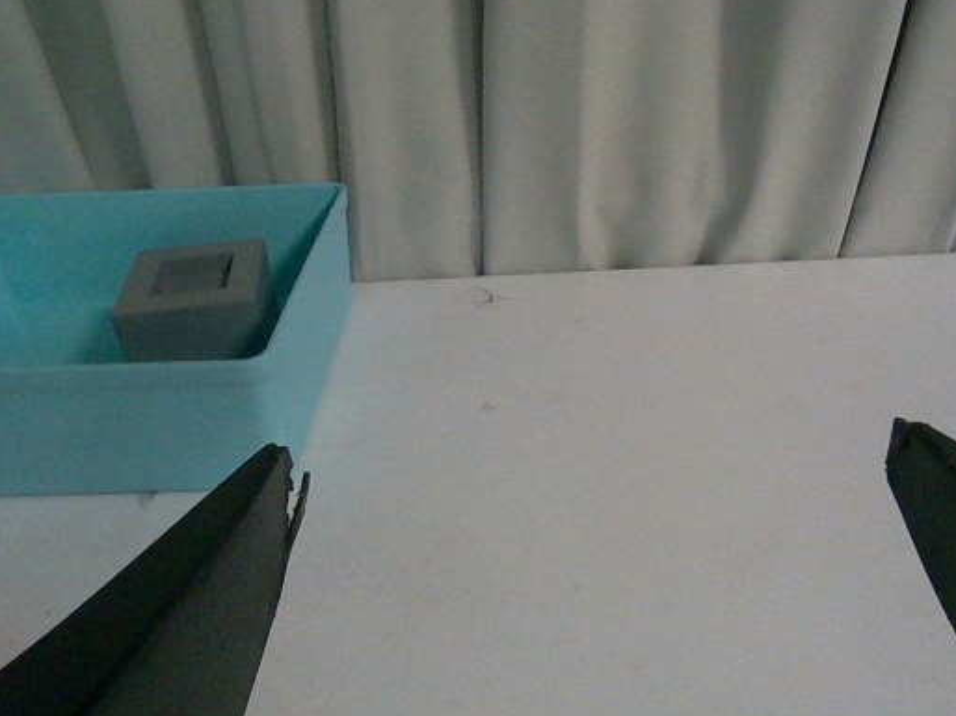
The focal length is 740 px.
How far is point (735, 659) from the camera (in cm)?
35.9
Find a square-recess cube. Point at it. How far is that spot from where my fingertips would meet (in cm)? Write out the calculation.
Where the fingertips would meet: pixel (559, 450), depth ≈ 10.0 cm
Square-recess cube: pixel (196, 302), depth ≈ 48.4 cm
Ahead = object depth − fingertip depth = 48.4 − 10.0 = 38.4 cm
Right of the fingertips ≈ -20.8 cm
Down from the fingertips ≈ -1.1 cm
Distance = √(ahead² + right² + down²) = √(38.4² + (-20.8)² + (-1.1)²) = 43.7 cm
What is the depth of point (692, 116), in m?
0.596
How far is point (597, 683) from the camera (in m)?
0.351
